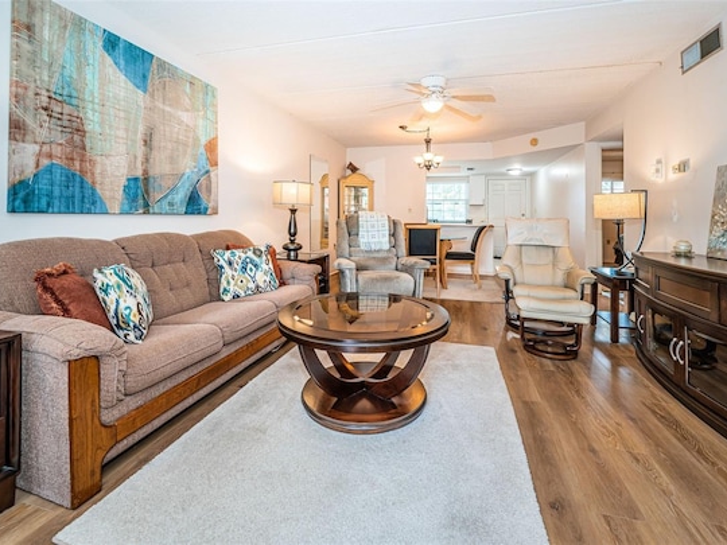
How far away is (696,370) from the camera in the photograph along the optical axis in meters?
2.13

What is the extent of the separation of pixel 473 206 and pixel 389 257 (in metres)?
6.04

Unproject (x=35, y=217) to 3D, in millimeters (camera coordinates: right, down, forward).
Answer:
(-1873, -316, 2187)

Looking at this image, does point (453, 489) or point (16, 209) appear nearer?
point (453, 489)

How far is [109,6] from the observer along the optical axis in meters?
2.55

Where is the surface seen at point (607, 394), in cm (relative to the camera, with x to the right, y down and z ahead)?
(153, 77, 238)

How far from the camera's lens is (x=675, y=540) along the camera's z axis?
4.19ft

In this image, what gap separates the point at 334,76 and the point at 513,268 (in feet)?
8.61

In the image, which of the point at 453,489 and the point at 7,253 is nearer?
the point at 453,489

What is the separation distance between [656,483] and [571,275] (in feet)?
7.48

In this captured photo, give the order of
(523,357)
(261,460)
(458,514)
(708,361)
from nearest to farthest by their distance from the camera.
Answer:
(458,514) < (261,460) < (708,361) < (523,357)

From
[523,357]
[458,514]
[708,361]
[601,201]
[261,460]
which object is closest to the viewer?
[458,514]

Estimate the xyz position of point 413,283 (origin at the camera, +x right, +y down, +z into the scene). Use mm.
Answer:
(594, 124, 4466)

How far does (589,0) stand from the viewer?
8.21 ft

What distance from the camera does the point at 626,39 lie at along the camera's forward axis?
3.07 m

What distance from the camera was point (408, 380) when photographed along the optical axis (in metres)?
2.07

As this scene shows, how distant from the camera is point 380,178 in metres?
7.46

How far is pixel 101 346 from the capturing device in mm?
1448

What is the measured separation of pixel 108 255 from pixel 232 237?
1.29 meters

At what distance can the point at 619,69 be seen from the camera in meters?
3.69

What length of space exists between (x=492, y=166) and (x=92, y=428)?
811cm

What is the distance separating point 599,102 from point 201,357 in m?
5.29

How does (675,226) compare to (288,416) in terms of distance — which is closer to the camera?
(288,416)
